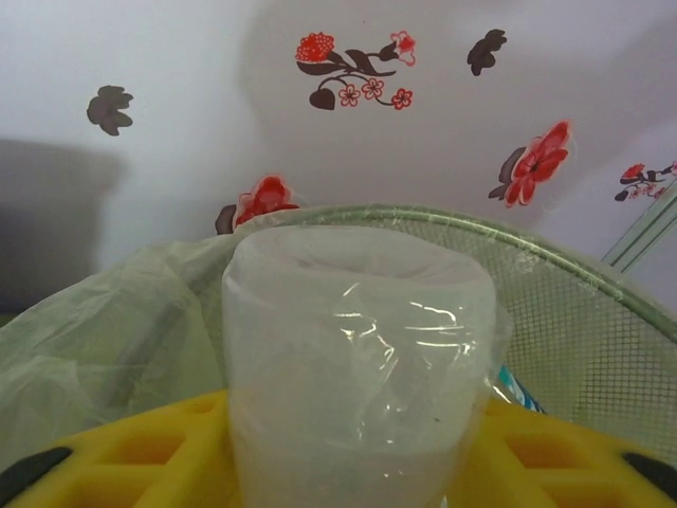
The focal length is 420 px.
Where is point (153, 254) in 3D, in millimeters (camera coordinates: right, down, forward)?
(-62, 0, 140)

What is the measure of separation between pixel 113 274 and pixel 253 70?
26.7 centimetres

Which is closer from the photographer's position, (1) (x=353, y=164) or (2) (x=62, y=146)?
(2) (x=62, y=146)

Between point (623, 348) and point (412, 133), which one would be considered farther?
point (412, 133)

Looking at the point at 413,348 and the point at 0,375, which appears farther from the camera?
the point at 0,375

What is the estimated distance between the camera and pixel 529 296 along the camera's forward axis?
9.07 inches

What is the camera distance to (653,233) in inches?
25.11

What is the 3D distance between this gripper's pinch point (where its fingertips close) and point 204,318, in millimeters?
65

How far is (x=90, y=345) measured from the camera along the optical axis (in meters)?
0.107

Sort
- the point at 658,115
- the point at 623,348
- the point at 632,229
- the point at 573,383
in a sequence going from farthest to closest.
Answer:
the point at 632,229 > the point at 658,115 > the point at 573,383 > the point at 623,348

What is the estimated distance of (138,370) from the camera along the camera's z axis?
11.4 centimetres

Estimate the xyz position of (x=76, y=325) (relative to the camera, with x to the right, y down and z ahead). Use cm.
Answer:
(-6.8, 1.9, 10.7)

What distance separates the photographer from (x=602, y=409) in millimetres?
224

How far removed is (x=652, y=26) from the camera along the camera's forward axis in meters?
0.417

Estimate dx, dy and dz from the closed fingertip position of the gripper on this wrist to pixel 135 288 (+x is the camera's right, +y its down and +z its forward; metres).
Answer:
(-0.062, -0.019, 0.029)

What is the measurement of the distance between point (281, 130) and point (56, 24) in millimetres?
179

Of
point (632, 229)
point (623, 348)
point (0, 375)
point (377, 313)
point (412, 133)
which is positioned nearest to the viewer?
point (377, 313)

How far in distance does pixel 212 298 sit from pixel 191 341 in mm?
18

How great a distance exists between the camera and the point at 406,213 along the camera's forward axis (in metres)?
0.215

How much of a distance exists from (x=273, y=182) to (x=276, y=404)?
1.210 feet

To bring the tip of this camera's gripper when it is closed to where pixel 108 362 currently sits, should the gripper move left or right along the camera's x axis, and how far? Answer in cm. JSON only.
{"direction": "left", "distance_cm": 6.1}

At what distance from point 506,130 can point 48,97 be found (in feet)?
1.412

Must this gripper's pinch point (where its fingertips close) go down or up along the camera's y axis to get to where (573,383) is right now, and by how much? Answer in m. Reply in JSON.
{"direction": "down", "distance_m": 0.044}

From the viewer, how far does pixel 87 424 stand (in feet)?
0.324

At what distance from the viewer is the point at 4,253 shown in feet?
1.267

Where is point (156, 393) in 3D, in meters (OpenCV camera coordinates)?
(-0.051, 0.039, 0.116)
